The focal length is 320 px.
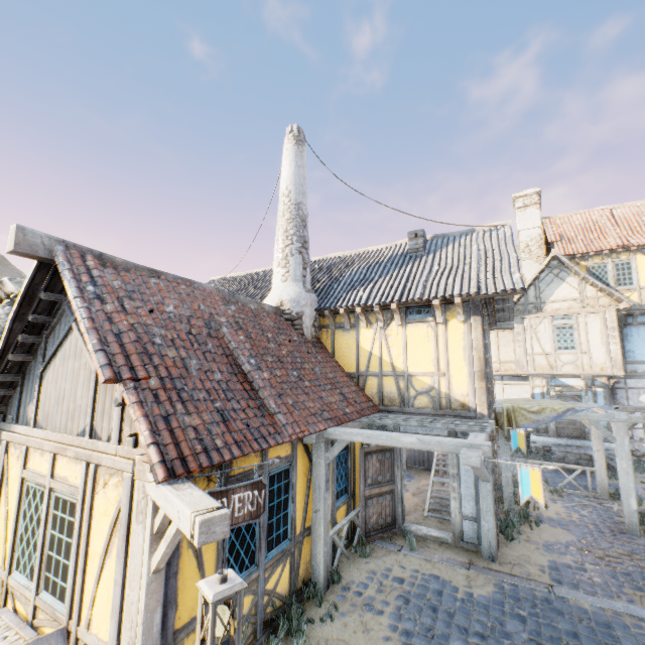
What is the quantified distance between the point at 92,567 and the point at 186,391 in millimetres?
2215

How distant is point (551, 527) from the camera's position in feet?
28.0

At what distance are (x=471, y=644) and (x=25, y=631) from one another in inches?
239

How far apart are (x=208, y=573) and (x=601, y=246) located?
20.1 metres

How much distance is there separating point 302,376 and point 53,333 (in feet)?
15.1

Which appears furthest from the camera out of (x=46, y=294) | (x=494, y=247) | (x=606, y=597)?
(x=494, y=247)

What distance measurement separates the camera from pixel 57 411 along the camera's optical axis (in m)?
4.71

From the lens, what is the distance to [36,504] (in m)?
4.59

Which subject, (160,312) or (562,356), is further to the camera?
(562,356)

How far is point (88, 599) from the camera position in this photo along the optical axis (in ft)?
12.3

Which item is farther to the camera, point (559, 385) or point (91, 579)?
point (559, 385)

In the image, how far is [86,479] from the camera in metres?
4.06

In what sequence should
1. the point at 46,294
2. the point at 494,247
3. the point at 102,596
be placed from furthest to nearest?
the point at 494,247
the point at 46,294
the point at 102,596

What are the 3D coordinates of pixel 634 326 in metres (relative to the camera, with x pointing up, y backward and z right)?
(-0.17, -15.25, 14.75)

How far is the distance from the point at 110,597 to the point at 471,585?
6.15m

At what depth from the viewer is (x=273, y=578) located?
518 cm

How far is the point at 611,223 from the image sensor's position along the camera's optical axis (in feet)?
54.0

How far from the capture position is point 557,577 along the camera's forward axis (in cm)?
642

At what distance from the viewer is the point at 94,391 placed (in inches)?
168

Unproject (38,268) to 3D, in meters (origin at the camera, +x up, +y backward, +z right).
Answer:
(0.77, -4.62, -4.07)

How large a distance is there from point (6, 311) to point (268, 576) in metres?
10.9

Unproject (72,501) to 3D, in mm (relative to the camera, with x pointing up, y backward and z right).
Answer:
(-2318, -4180, -3246)

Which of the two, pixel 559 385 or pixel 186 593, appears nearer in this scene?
pixel 186 593
